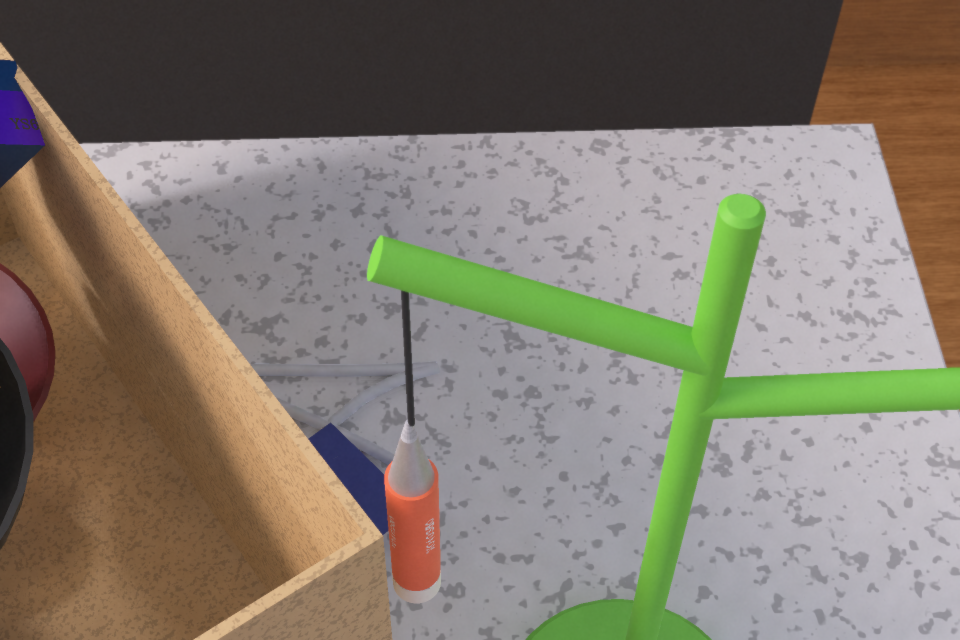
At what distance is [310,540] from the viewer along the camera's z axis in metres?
0.556

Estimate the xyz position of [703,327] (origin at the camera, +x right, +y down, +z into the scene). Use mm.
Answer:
(65, 2, 415)

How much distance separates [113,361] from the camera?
2.501 feet

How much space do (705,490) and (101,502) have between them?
31.3 cm

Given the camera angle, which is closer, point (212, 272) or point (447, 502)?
point (447, 502)

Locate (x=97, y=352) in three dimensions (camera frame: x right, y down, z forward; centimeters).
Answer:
(-21.2, 1.8, 78.8)

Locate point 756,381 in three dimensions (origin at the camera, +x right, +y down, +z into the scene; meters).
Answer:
(0.087, 0.019, 0.446)

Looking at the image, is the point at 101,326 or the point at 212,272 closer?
the point at 101,326

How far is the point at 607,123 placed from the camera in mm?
1085

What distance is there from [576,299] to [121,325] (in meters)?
0.337

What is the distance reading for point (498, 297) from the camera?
15.99 inches

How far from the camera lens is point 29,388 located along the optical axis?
25.52 inches

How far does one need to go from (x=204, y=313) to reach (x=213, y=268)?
303 millimetres

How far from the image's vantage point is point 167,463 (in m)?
0.745

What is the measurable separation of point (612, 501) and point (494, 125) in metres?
0.424

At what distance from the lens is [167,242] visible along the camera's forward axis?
0.841 m

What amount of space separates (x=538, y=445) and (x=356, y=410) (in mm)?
100

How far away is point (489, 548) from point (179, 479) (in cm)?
16.6

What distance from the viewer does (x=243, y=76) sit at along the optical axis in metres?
1.030

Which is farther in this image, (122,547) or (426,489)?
(122,547)

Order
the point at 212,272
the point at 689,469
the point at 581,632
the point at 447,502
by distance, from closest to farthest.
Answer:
the point at 689,469, the point at 581,632, the point at 447,502, the point at 212,272

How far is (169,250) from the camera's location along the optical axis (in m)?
0.837

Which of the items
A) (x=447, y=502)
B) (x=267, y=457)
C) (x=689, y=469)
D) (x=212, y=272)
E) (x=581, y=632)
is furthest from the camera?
(x=212, y=272)
